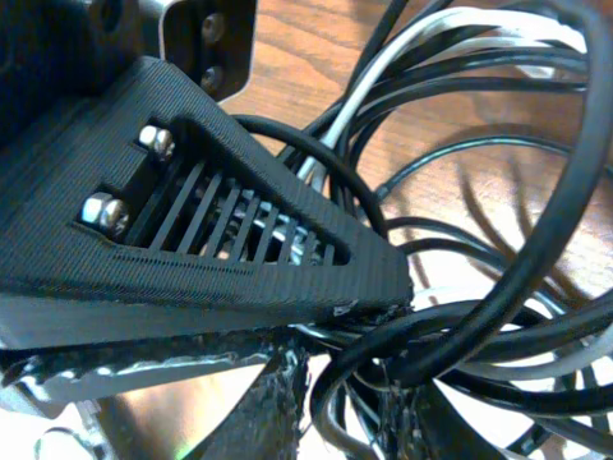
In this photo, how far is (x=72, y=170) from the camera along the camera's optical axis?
74mm

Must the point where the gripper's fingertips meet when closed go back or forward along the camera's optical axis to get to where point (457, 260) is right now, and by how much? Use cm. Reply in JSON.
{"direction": "forward", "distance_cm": 8.8}

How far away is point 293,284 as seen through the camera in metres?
0.082

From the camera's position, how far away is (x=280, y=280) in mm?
81

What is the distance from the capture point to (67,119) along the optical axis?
0.079 m

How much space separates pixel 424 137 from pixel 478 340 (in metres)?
0.139

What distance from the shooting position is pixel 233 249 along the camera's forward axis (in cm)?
8.6

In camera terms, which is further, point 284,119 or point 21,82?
point 284,119

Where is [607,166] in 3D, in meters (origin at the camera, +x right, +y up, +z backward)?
(0.108, 0.023, -0.140)

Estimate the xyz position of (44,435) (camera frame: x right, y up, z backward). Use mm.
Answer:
(-277, -218, -456)

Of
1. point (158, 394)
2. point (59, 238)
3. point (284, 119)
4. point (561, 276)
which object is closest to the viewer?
point (59, 238)

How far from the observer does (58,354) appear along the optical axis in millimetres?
82

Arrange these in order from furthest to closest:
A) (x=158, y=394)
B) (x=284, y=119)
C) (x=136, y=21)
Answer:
(x=158, y=394), (x=284, y=119), (x=136, y=21)

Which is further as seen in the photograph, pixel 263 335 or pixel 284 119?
pixel 284 119

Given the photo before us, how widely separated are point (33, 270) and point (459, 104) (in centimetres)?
17.0

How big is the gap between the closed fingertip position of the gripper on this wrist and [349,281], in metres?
0.025

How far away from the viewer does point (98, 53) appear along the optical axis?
8.1 centimetres

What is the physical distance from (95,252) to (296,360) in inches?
1.71

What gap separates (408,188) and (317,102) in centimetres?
8.0

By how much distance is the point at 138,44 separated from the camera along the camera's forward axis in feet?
0.310

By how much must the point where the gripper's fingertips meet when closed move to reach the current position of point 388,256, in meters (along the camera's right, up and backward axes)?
(0.013, 0.028, 0.000)

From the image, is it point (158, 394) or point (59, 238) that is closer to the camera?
point (59, 238)

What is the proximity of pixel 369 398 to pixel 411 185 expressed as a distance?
0.129m

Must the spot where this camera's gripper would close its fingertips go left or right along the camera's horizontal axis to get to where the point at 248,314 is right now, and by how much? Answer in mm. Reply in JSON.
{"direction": "left", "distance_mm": 17}

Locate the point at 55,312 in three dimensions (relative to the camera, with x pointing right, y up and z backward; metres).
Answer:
(-0.038, -0.013, -0.066)

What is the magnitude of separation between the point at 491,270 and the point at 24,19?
0.556 feet

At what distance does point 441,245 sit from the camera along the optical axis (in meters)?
0.188
